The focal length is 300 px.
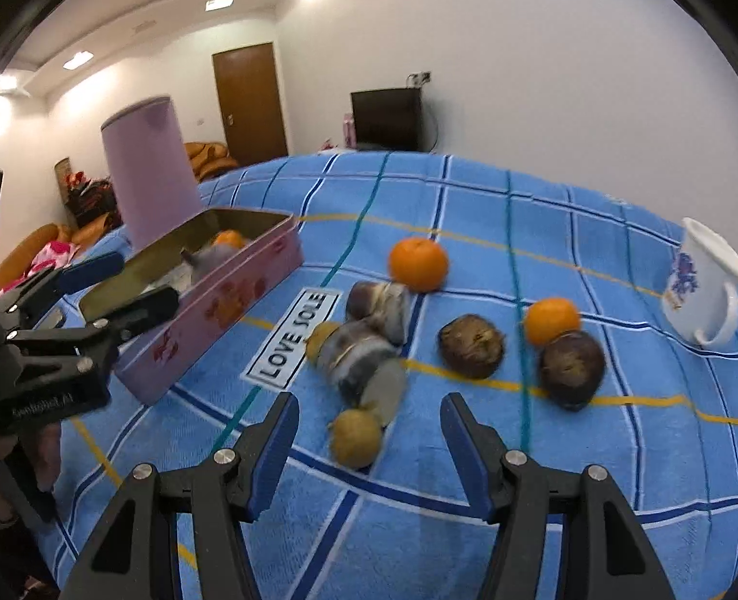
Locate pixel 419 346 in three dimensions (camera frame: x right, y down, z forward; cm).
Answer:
(3.2, 2.9, 18.3)

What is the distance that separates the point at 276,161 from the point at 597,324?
460mm

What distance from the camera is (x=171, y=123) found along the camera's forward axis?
29.5cm

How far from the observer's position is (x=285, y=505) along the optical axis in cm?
10.8

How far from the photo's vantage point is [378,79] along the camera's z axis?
5.721 ft

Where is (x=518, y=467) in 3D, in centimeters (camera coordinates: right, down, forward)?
(4.1, 4.4, 6.3)

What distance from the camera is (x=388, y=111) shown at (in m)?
1.630

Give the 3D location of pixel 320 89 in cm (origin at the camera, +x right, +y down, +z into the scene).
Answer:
(-49.2, -220.4, 249.2)

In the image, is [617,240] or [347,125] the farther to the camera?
[347,125]

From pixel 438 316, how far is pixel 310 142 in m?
3.731

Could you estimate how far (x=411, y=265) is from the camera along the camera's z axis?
215mm

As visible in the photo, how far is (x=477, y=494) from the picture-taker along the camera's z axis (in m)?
0.064

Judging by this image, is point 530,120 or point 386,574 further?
point 530,120

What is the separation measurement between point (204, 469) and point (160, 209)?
16.01 inches

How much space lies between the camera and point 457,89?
125.3 centimetres

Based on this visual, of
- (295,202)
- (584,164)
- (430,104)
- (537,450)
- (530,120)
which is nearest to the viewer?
(537,450)

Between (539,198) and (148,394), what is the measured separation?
1.319 feet

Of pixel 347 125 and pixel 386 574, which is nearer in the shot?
pixel 386 574

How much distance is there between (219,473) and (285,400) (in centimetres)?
4.3

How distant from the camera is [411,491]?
0.112 m

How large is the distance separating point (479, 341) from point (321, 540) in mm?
130

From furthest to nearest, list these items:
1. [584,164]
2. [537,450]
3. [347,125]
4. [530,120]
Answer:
[347,125] > [530,120] > [584,164] > [537,450]

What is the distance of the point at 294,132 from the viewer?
3557 mm
